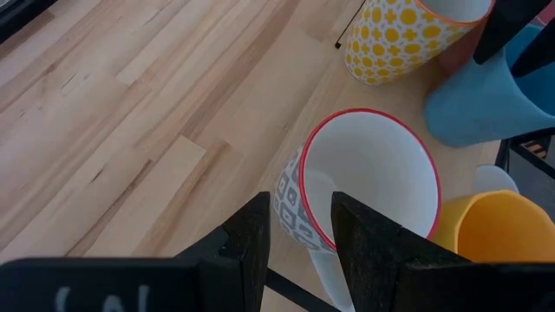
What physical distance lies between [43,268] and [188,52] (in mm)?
434

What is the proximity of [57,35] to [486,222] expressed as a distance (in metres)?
0.533

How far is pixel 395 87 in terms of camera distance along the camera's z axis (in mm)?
313

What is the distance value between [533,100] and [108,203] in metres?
0.465

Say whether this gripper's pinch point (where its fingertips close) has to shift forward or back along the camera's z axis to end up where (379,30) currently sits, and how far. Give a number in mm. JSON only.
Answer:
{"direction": "forward", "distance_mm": 131}

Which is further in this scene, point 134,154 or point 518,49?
point 134,154

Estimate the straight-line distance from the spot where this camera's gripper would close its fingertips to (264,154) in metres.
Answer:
0.298

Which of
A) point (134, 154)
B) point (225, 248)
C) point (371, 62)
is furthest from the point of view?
point (134, 154)

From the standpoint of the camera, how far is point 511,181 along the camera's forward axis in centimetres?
36.3

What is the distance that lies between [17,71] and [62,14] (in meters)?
0.101

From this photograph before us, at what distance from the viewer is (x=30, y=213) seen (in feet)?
1.040

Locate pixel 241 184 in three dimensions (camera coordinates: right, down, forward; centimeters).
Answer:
(-5.2, 3.5, 38.6)

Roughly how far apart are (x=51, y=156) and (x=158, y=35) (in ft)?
0.715

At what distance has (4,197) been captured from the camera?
31.5 cm

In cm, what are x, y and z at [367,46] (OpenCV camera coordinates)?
(8.2, -10.5, 26.1)

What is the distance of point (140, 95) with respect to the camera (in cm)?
38.3

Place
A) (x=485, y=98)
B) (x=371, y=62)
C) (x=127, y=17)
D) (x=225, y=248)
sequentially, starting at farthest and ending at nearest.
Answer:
1. (x=127, y=17)
2. (x=371, y=62)
3. (x=485, y=98)
4. (x=225, y=248)

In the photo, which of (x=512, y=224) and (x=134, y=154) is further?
(x=134, y=154)

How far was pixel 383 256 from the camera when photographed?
0.066 meters

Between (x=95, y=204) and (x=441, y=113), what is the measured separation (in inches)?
15.80

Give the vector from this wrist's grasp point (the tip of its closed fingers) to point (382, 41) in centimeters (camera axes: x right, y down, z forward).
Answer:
(8.0, -12.1, 13.4)

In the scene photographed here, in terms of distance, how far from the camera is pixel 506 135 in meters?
0.251

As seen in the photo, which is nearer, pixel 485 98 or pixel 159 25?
pixel 485 98

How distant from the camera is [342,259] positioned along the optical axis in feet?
0.309

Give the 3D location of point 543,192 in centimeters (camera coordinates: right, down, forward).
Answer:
(153.3, 19.9, 161.3)

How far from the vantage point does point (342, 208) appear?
0.303ft

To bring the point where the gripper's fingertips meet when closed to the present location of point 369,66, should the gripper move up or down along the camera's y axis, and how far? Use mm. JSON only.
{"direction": "up", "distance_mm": 110}
